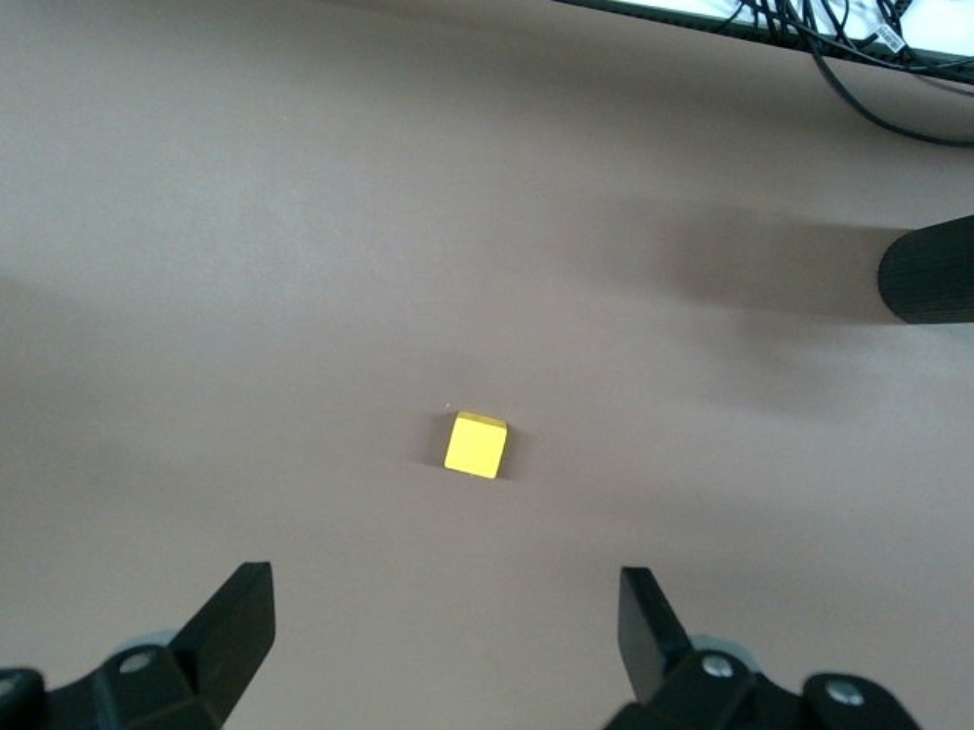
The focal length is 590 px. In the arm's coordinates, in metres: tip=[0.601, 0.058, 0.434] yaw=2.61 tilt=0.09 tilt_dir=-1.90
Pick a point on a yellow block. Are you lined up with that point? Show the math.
Yellow block: pixel (478, 437)
Going straight down, the gripper lands at: (483, 419)
Error right in the image: about -0.004 m
Error up in the image: about -0.014 m
Image right, in the arm's axes = (cos(yaw), sin(yaw)) = (cos(2.61), sin(2.61)) = (-0.862, 0.507)
Image up, in the arm's axes = (-sin(yaw), cos(yaw)) = (-0.507, -0.862)
Move = error right * image right + error up * image up = -0.004 * (-0.862, 0.507) + (-0.014) * (-0.507, -0.862) = (0.011, 0.010) m
Target = tip + move = (0.601, 0.058) + (0.011, 0.010) = (0.612, 0.068) m
Length of the move = sqrt(0.011^2 + 0.010^2) = 0.015 m
Lined up (within 0.02 m)? 0.015 < 0.02, so yes
